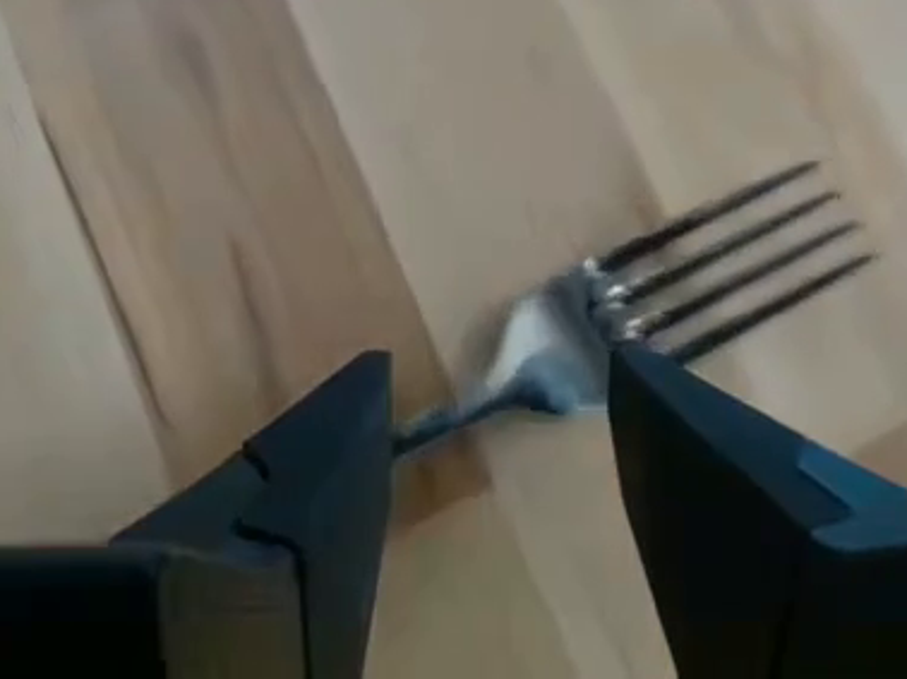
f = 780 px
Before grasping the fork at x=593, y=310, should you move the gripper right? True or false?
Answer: true
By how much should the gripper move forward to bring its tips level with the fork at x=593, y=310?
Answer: 1.9 cm
